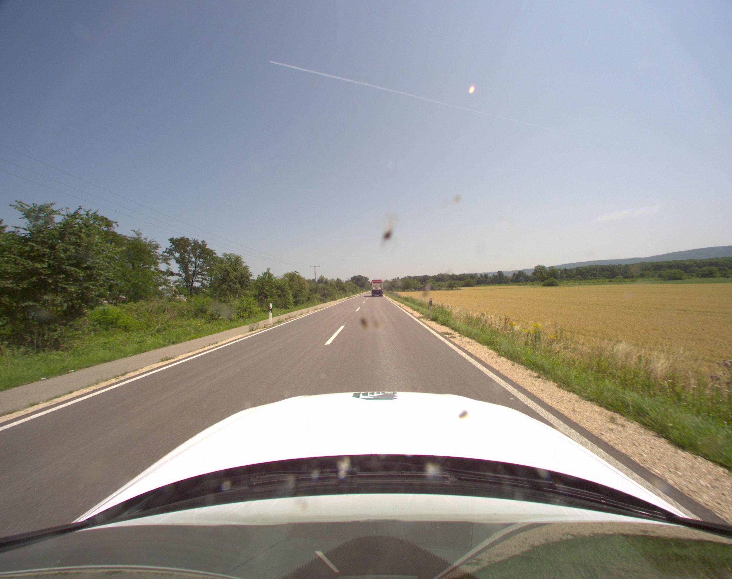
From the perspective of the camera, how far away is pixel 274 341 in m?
8.83

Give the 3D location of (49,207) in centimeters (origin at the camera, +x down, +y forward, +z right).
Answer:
(-344, 1187, -1395)

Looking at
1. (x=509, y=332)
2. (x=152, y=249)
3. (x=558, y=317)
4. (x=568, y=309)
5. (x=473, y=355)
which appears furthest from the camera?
(x=152, y=249)

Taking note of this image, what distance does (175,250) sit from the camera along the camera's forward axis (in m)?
50.2

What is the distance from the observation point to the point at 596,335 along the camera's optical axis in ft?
36.4

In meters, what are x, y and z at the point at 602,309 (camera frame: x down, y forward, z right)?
(1.66, 20.89, 17.62)

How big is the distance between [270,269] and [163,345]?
65.8ft

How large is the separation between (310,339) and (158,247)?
4837 cm

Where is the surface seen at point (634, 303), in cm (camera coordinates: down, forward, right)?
(140, 2449, 2355)

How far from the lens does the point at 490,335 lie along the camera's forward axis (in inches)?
380

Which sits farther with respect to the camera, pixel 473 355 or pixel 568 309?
pixel 568 309

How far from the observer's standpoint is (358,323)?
1286cm

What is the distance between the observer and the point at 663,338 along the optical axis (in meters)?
9.87

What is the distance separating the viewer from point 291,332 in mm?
10885

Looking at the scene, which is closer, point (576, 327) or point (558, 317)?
point (576, 327)

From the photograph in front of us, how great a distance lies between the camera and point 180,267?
5135 cm

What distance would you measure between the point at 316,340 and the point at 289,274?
28.7m

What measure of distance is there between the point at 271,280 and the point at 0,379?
2222 centimetres

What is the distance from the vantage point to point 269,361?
6.16 meters

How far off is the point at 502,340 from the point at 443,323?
15.4ft

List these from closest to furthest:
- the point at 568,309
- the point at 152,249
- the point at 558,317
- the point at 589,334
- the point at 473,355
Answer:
the point at 473,355
the point at 589,334
the point at 558,317
the point at 568,309
the point at 152,249

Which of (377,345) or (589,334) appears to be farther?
(589,334)

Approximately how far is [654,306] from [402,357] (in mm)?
26251
